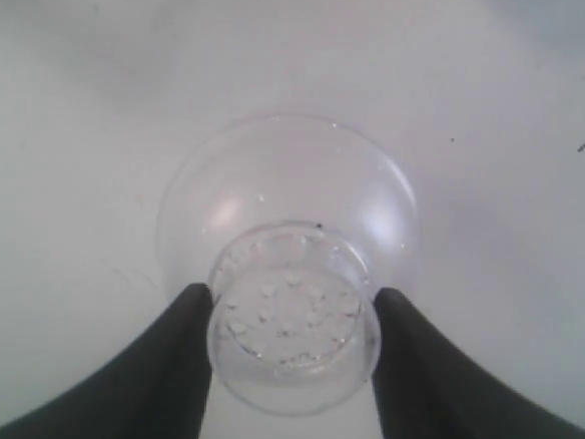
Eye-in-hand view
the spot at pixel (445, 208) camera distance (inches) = 7.9
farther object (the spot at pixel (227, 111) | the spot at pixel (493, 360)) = spot at pixel (493, 360)
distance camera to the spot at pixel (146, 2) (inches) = 6.7
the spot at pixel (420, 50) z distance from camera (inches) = 7.0
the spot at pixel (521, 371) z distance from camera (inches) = 8.9
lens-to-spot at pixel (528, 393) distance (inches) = 9.0
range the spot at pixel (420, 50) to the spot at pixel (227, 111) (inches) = 2.9
